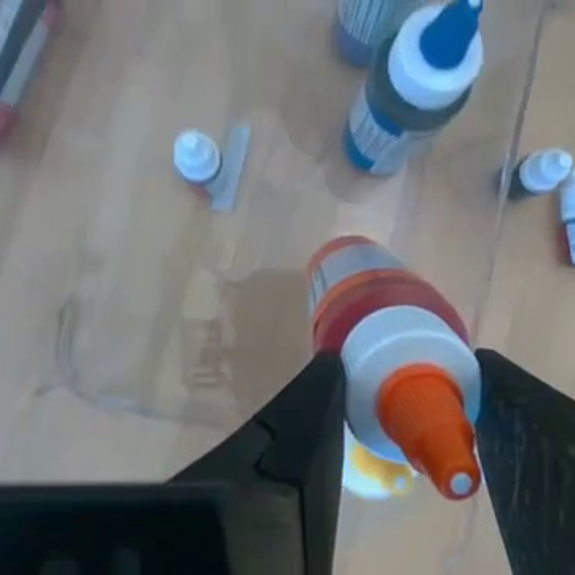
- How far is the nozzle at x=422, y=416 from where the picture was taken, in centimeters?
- 8.3 cm
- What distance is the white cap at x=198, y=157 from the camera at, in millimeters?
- 199 mm
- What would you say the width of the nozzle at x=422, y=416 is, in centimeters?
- 1.2 cm
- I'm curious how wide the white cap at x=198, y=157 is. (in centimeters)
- 1.8 cm
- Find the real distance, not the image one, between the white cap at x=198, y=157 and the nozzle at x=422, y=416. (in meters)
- 0.152 m
